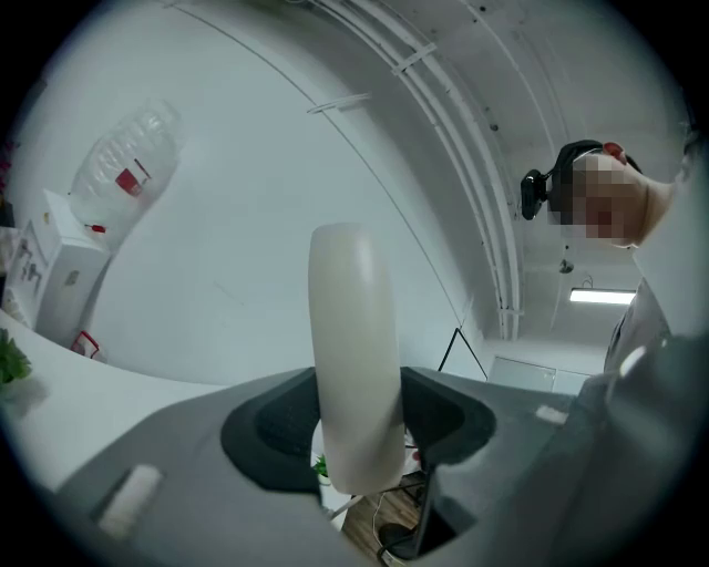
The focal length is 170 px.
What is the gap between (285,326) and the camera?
709 millimetres

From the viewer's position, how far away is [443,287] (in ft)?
4.926

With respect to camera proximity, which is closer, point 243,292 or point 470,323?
point 243,292

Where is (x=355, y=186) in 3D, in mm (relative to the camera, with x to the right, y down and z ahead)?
(-6, -577, 897)

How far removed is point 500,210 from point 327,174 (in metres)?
1.386

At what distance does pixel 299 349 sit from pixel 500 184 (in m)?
1.781

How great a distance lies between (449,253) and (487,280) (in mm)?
1588

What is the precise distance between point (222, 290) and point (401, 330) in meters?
1.089

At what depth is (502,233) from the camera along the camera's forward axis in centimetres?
122.6

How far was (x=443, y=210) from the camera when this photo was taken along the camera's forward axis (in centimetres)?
153.4

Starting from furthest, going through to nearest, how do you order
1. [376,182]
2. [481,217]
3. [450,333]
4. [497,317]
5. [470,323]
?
[497,317] → [470,323] → [450,333] → [481,217] → [376,182]

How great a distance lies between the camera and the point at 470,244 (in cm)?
197.8

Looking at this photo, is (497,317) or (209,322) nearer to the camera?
(209,322)

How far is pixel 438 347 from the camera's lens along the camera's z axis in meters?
1.499

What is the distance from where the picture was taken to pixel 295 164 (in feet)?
2.274

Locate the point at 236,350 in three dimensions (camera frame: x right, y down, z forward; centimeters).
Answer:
(-49.9, 27.4, 58.8)

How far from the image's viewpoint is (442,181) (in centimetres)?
156.4

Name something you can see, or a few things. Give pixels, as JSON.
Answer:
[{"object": "handset", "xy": [355, 366]}]
